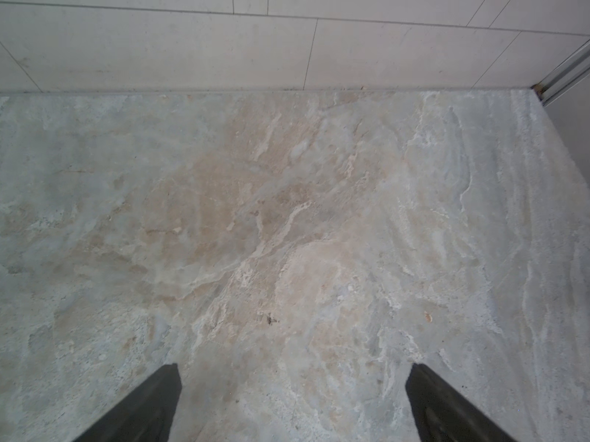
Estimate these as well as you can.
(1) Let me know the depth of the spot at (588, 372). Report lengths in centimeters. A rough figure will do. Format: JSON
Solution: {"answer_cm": 28}
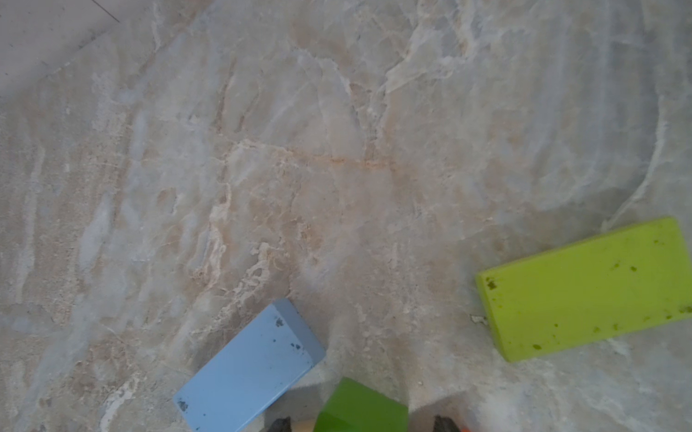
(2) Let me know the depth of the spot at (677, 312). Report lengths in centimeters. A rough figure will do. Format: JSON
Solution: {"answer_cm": 9}
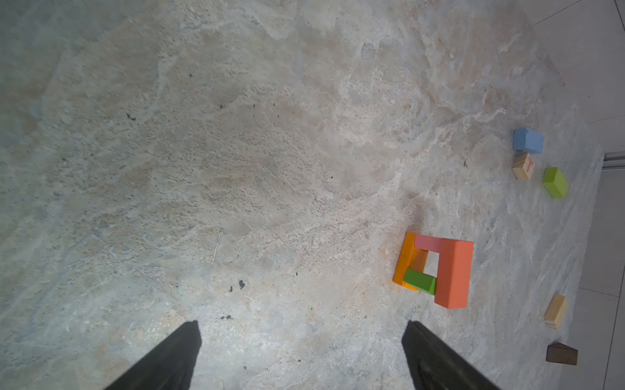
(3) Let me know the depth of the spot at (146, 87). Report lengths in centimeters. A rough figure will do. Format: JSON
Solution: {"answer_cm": 15}
